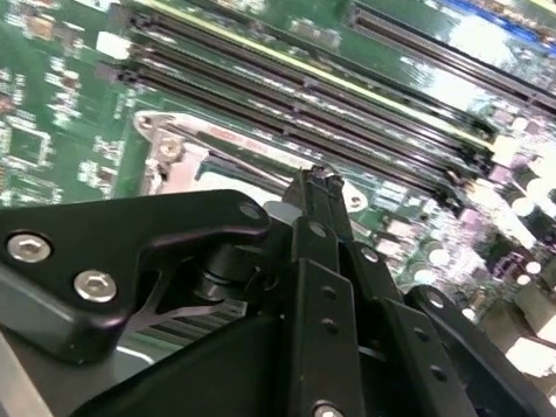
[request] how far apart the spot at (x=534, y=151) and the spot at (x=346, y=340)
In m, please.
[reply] 0.155 m
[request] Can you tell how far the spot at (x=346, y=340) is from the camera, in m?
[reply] 0.080 m
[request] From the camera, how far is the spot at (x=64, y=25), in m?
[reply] 0.172 m
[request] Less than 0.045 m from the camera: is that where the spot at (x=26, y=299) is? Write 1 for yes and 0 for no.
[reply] 0
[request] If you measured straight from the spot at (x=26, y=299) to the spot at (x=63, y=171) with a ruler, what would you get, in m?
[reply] 0.148 m
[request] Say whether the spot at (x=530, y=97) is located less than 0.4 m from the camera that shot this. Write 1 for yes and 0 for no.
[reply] 1
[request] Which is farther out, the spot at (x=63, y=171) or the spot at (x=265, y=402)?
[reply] the spot at (x=63, y=171)
